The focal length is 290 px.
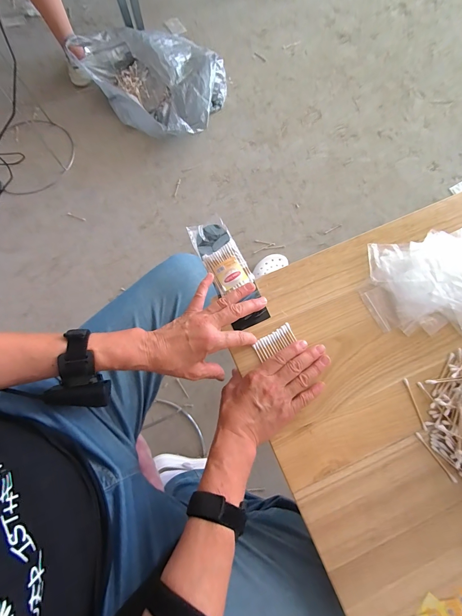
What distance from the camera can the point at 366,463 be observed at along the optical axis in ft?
1.259

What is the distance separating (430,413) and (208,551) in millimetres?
335

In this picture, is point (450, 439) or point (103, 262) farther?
point (103, 262)

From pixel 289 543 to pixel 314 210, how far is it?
99.1 cm

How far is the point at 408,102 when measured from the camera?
1.186 metres

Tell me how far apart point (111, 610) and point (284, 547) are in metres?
0.236

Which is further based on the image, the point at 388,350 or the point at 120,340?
the point at 388,350

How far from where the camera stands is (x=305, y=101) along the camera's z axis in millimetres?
1195

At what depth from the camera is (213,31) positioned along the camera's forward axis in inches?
49.00

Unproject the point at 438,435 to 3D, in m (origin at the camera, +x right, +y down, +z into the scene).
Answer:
(0.281, 0.173, 0.387)

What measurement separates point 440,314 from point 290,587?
431 millimetres

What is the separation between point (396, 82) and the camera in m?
1.211

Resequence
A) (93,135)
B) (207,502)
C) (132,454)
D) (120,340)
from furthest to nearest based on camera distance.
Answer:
(93,135), (132,454), (120,340), (207,502)

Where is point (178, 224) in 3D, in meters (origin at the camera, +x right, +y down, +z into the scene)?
(-0.194, -0.306, 1.048)

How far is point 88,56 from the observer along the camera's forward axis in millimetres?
1102

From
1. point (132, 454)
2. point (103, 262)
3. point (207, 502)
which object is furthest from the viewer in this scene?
point (103, 262)

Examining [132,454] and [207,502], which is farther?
[132,454]

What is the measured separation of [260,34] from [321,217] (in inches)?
36.87

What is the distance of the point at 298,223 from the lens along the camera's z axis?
1059 mm

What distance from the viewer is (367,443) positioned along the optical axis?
391 mm

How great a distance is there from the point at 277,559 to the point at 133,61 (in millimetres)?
1576

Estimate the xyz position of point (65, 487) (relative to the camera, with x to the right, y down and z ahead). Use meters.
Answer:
(-0.175, 0.190, 0.303)

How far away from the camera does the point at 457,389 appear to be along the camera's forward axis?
0.395 m
